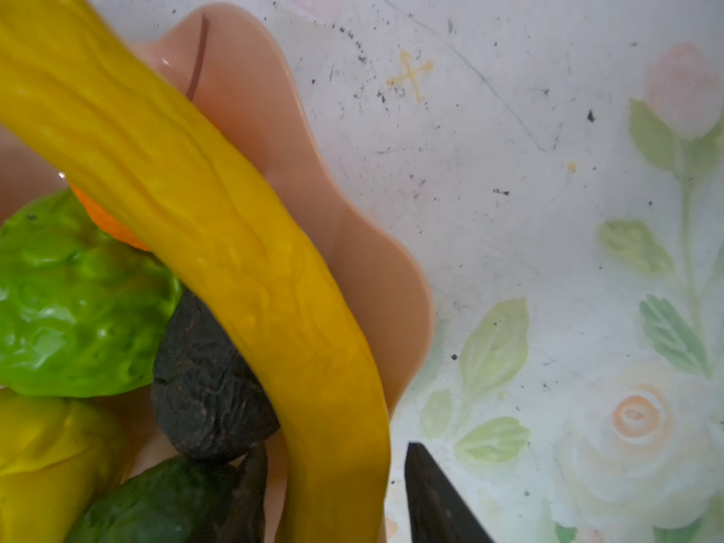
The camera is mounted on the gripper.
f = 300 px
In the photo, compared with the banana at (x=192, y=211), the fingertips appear lower.
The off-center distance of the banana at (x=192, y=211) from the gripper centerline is 2.8 centimeters to the left.
